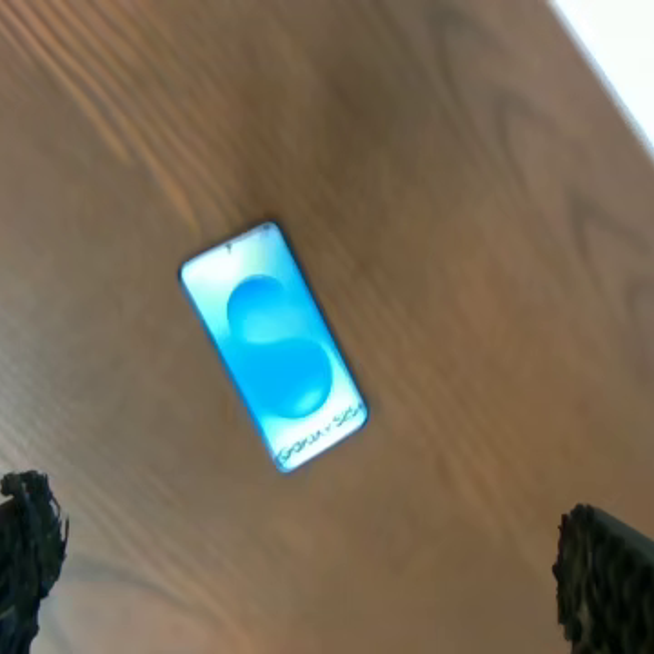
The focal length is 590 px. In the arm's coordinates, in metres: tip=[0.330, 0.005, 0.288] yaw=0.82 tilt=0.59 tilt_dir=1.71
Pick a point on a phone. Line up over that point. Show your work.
Phone: at (242, 280)
Going straight down, the gripper lands at: (120, 377)
Error right in the picture ≈ 0.076 m
Error up in the picture ≈ 0.062 m
Picture right, in the arm's axes = (cos(yaw), sin(yaw)) = (cos(0.82), sin(0.82)) = (0.682, 0.731)
Picture up, in the arm's axes = (-sin(yaw), cos(yaw)) = (-0.731, 0.682)
Move = error right × picture right + error up × picture up = 0.076 × (0.682, 0.731) + 0.062 × (-0.731, 0.682) = (0.007, 0.098) m
Goal = tip + move = (0.330, 0.005) + (0.007, 0.098) = (0.337, 0.103) m
Distance to move = √(0.007² + 0.098²) = 0.098 m
Lined up before moving (within 0.02 m)? 0.098 ≥ 0.02, so no
